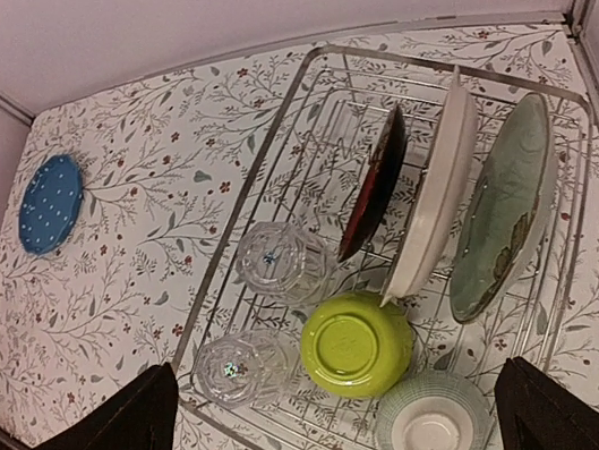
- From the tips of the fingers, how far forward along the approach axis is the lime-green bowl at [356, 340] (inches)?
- 6.8in
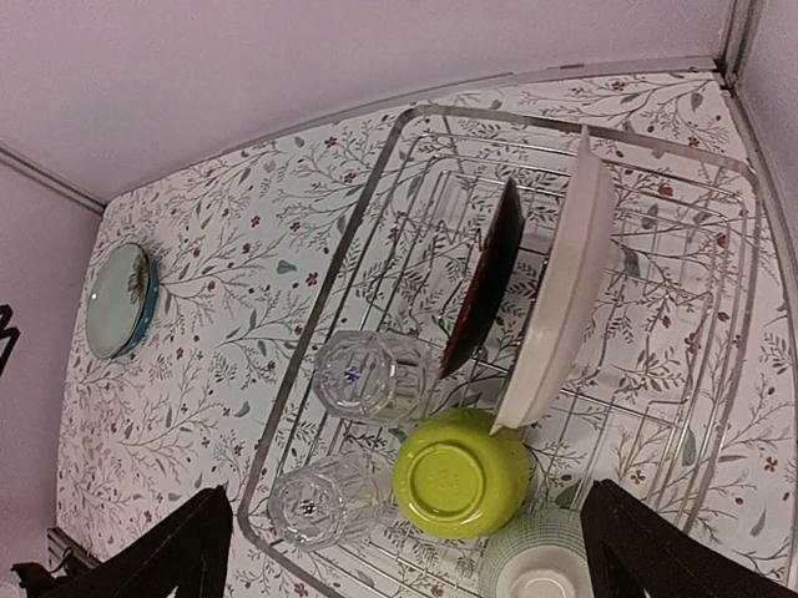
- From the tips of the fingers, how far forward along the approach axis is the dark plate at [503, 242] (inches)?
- 6.9in
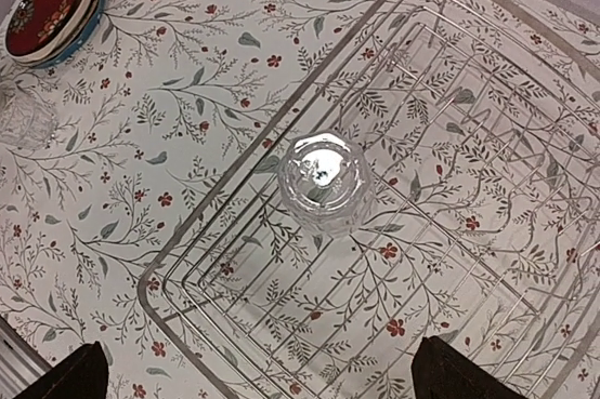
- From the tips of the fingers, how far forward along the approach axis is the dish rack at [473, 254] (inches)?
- 7.3in
